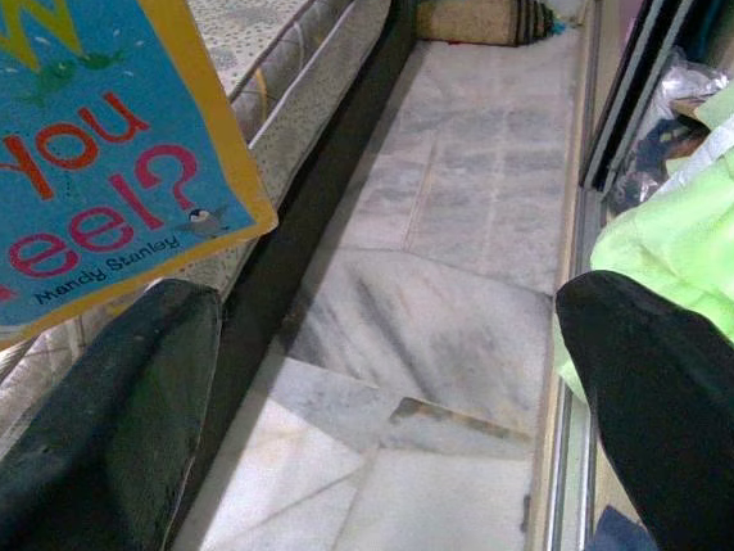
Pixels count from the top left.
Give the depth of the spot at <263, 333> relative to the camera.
842 millimeters
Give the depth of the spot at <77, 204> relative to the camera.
186 millimeters
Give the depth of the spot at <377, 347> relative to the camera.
866 millimeters
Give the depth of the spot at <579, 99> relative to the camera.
1089 millimeters
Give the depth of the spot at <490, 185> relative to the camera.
1036 millimeters
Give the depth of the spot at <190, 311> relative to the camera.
84 millimeters
